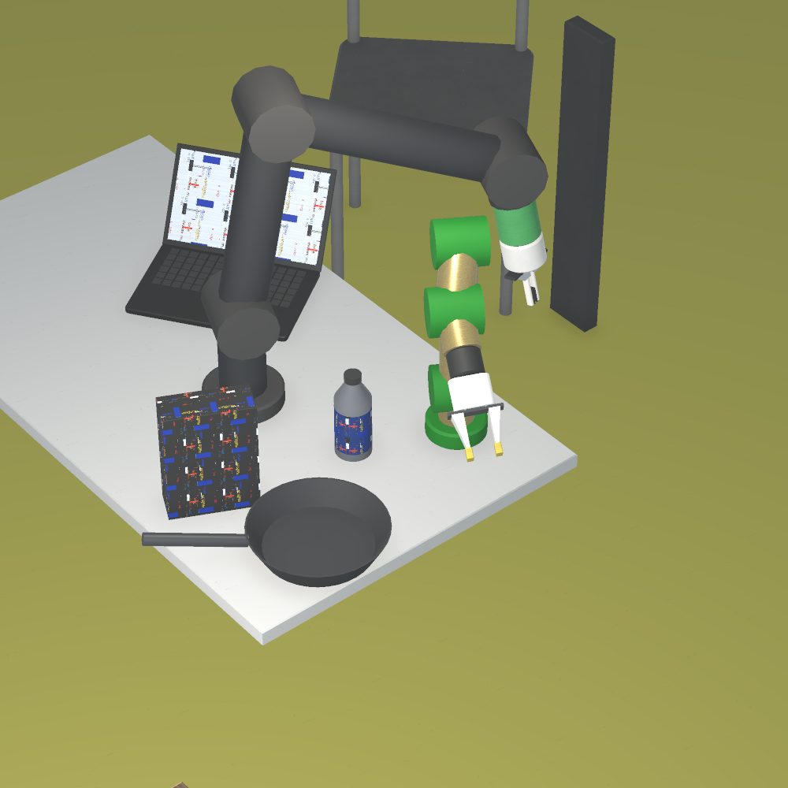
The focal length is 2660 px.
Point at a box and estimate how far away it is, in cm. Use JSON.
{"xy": [209, 451], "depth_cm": 432.9}
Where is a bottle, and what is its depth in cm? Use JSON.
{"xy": [353, 418], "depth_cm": 445.6}
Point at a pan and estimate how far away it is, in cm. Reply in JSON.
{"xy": [305, 531], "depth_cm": 437.8}
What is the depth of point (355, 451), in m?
4.50
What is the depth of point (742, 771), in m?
4.95
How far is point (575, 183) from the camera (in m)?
5.74
